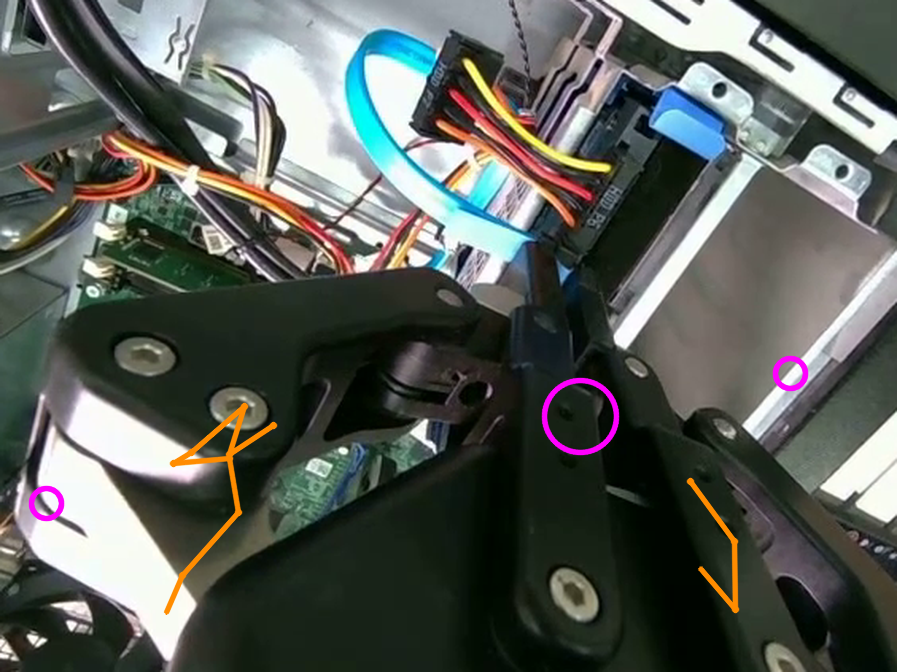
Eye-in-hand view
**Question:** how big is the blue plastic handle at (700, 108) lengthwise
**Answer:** 1.8 cm

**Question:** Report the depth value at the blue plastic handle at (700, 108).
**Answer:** 13.9 cm

